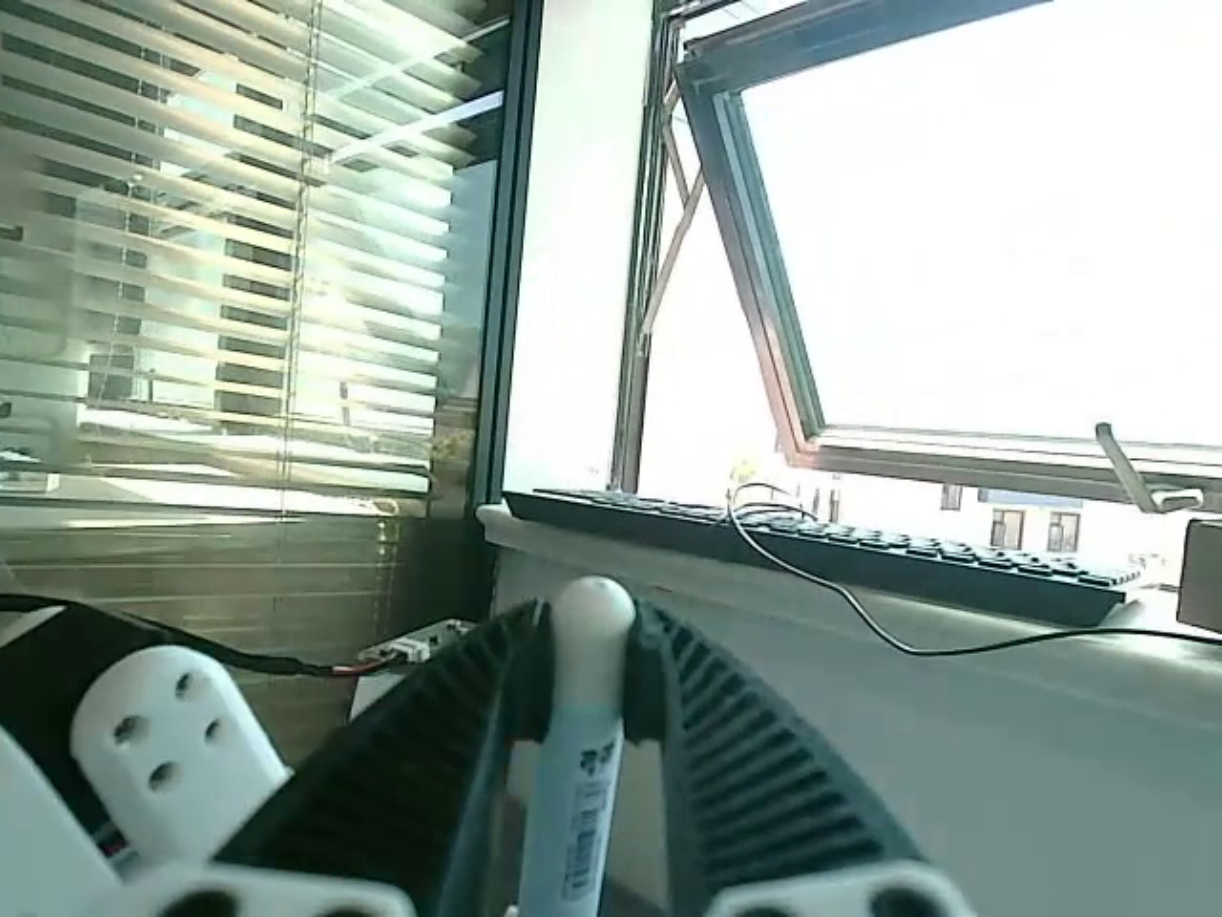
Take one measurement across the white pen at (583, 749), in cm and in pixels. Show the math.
Physical span ≈ 1.2 cm
Edges: (542, 744), (620, 754)
Span in the image = √((620 - 542)² + (754 - 744)²) = 79 px
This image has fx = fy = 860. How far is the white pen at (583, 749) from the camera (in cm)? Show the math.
Depth = focal length · physical span / span in the image = 860 · 1.2 / 79 = 13.1 cm
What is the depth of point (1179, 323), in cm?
77.3
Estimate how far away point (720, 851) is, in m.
0.081
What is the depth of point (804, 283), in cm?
104.6
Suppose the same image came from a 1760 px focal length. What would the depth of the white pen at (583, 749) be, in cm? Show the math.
Depth = focal length · physical span / span in the image = 1760 · 1.2 / 79 = 26.7 cm
